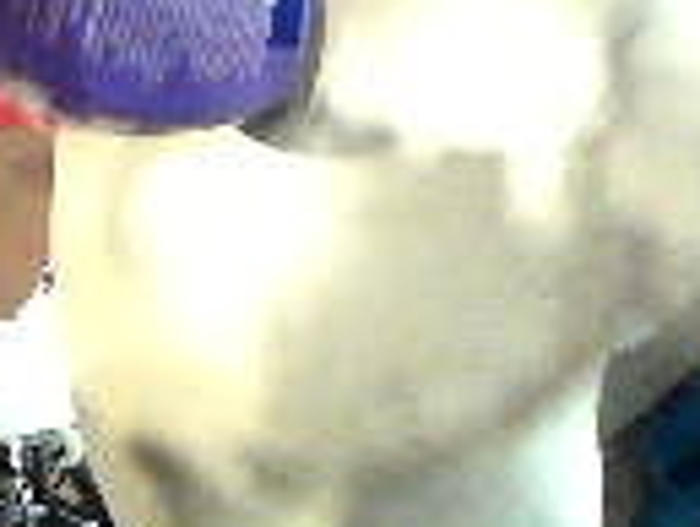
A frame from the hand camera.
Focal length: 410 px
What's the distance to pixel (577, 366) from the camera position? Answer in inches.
around 4.7 in
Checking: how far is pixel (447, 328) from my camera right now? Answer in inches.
around 5.2 in
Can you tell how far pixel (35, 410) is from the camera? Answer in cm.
around 26.6 cm
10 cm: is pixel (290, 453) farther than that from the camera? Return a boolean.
true
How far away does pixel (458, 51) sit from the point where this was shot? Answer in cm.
around 12.4 cm
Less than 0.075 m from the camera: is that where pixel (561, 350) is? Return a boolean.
false
